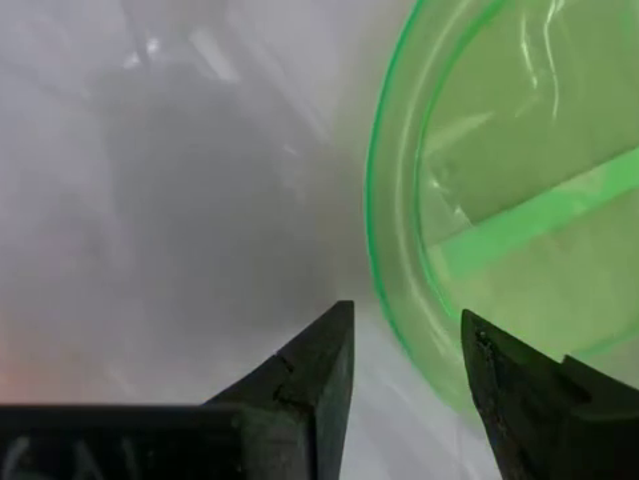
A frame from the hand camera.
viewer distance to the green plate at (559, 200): 13.3 cm
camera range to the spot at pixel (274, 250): 11.3 cm
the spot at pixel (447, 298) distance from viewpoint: 13.1 cm
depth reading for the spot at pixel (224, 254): 11.0 cm
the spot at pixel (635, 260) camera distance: 14.5 cm
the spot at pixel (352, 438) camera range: 13.1 cm
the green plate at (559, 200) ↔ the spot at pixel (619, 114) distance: 3.5 cm
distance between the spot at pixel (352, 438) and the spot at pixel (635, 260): 11.9 cm
